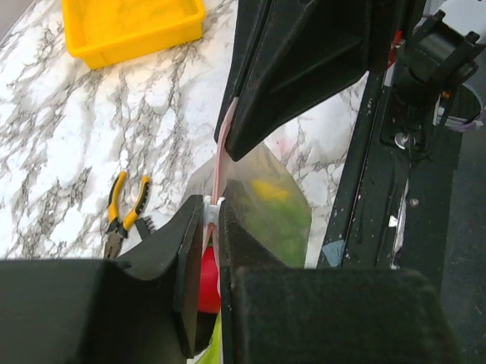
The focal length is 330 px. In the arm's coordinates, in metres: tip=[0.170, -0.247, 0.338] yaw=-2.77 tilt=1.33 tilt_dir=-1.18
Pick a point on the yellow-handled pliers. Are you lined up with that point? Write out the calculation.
Yellow-handled pliers: pixel (117, 230)
Where the gripper would land if lowered straight down: (242, 286)
Gap right in the image ~ -0.176 m
Gap up in the image ~ 0.077 m
Image right, in the arm's axes = (cos(yaw), sin(yaw)) = (cos(-2.77), sin(-2.77)) = (-0.932, -0.363)
Image up, in the arm's axes = (-sin(yaw), cos(yaw)) = (0.363, -0.932)
Move = gap right * image right + gap up * image up = -0.176 * (-0.932, -0.363) + 0.077 * (0.363, -0.932) = (0.192, -0.008) m
Target = tip + move = (0.170, -0.247) + (0.192, -0.008) = (0.362, -0.255) m
Distance to move = sqrt(0.192**2 + (-0.008)**2) = 0.192 m
Lined up (within 0.02 m)? 0.192 >= 0.02, so no
